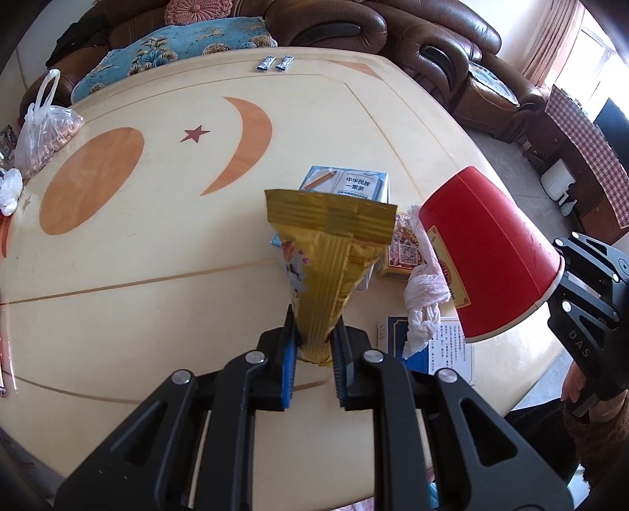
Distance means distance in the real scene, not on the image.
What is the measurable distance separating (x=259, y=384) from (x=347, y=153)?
0.254m

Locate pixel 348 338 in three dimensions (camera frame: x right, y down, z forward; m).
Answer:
(0.013, 0.033, 0.089)

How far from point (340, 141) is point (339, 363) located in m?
0.259

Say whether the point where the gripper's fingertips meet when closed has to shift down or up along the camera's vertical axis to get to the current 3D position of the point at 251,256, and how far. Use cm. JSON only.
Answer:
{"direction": "up", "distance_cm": 3.2}

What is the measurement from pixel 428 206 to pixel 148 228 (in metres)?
0.228

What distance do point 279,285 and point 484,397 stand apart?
0.222 m

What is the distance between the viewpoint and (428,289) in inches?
6.07

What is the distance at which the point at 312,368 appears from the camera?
6.26 inches

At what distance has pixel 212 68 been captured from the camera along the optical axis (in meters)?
0.347

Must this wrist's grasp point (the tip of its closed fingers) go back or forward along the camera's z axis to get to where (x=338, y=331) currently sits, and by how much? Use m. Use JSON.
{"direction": "back", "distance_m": 0.038}

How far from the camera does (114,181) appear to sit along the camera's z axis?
0.671 feet

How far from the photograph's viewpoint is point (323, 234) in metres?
0.070

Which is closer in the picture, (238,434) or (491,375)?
(238,434)

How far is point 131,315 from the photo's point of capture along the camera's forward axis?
15.1 centimetres

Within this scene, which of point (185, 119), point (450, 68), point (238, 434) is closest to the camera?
point (238, 434)

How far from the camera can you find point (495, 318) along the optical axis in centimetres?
9.5

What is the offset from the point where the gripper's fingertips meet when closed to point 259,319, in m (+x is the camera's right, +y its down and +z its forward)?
(-0.040, 0.014, 0.039)

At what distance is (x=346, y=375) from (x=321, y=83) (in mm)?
428

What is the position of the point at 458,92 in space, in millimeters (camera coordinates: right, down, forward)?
(813, -906, 963)

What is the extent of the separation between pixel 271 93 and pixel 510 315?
388 millimetres

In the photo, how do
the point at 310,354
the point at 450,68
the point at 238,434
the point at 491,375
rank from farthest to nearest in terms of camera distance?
1. the point at 450,68
2. the point at 491,375
3. the point at 310,354
4. the point at 238,434

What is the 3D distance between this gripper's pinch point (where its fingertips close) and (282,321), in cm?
5.0

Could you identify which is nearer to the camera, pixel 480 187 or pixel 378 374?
pixel 378 374

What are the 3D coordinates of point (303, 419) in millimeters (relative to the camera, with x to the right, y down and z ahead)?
(-8, 117, 141)

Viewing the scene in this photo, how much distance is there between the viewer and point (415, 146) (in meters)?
0.293

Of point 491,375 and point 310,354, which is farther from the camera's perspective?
point 491,375

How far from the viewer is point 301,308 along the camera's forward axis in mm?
84
